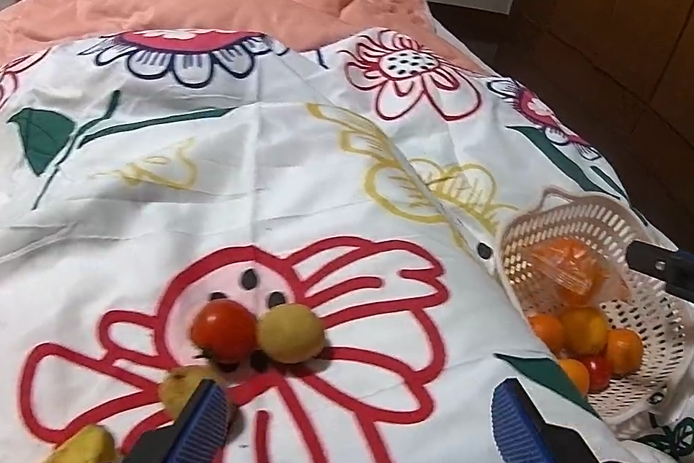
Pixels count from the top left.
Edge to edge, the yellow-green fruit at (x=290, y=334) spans 1 in.
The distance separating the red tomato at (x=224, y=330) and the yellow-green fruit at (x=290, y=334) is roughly 1 in.
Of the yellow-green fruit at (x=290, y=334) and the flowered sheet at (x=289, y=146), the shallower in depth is the yellow-green fruit.
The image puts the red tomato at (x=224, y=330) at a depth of 7 in.
